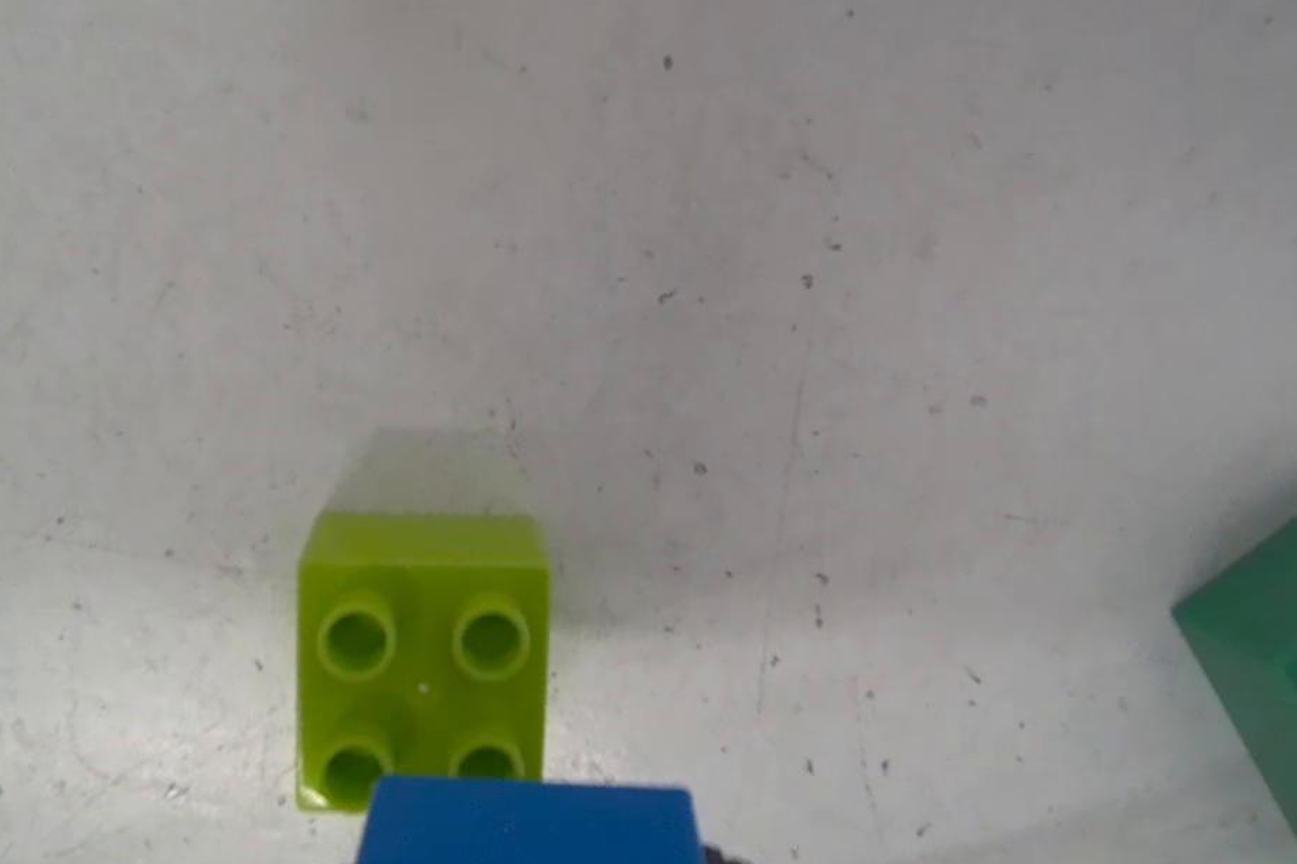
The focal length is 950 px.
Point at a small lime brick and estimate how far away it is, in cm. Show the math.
Location: (424, 595)
Endpoints: (299, 662), (547, 662)
Span in pixels = 547 − 299 = 248 px
Actual span ≈ 3.0 cm
Distance = focal length × actual span ÷ span in pixels = 950 × 3.0 ÷ 248 = 11.5 cm
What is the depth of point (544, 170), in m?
0.129
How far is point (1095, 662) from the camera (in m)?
0.148
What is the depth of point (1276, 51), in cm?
13.5
